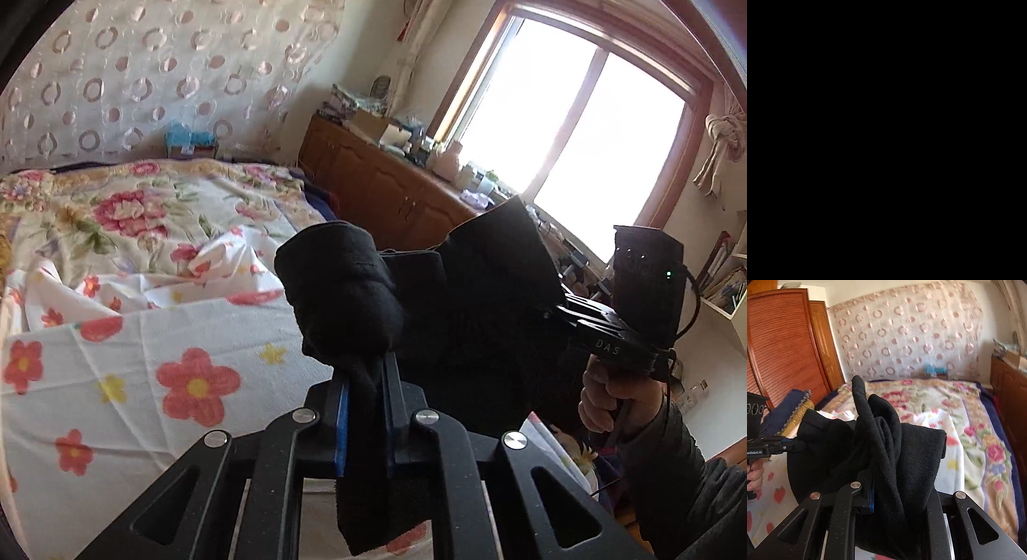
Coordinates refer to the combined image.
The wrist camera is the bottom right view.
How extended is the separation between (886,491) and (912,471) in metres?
0.022

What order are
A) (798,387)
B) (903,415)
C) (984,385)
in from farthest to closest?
(984,385) → (798,387) → (903,415)

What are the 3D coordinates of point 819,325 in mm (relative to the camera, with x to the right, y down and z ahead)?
(-833, -1195, 1184)

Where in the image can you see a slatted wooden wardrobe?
(770,355)

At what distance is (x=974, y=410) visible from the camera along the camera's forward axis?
2.632 ft

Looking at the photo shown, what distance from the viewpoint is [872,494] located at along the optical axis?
0.224 feet

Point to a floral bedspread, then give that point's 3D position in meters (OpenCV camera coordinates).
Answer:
[985,441], at (0.534, 0.111, 0.570)

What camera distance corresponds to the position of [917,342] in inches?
61.41

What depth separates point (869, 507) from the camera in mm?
59

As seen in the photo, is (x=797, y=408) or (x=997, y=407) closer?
(x=797, y=408)

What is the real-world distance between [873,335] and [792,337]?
3.802 ft

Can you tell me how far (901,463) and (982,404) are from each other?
1.058 m

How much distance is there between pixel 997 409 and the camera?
1.072 m

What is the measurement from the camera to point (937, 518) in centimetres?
4.8

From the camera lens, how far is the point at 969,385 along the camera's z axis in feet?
3.673

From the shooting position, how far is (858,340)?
5.749ft

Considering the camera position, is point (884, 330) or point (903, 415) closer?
point (903, 415)

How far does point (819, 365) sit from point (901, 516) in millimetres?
1584

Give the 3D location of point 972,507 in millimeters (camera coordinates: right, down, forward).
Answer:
(47, 47, 49)
